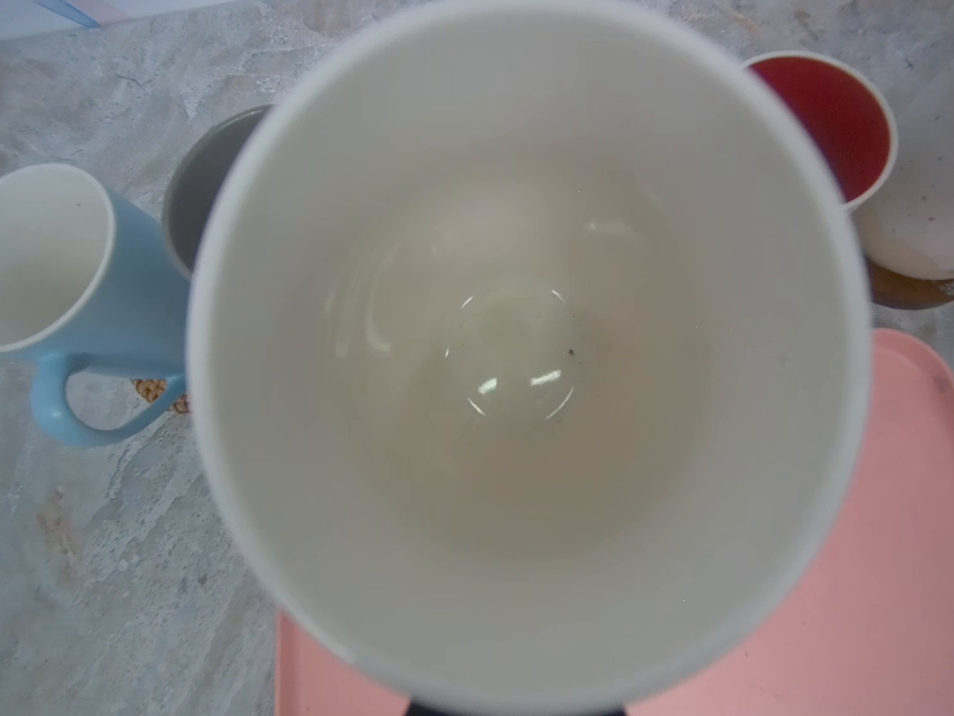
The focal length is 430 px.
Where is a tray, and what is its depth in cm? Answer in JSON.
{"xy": [917, 624], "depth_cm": 21.4}
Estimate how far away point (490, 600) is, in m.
0.066
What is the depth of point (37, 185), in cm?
20.0
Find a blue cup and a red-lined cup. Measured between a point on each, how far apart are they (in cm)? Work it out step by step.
Blue cup: pixel (55, 284), depth: about 22.5 cm
Red-lined cup: pixel (837, 103), depth: about 21.6 cm
Difference across the image: about 41.2 cm
Depth difference = 22.5 - 21.6 = 0.9 cm
Total distance = sqrt(difference across the image^2 + depth difference^2) = sqrt(41.2^2 + 0.9^2) = 41.2 cm
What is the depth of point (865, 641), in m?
0.213
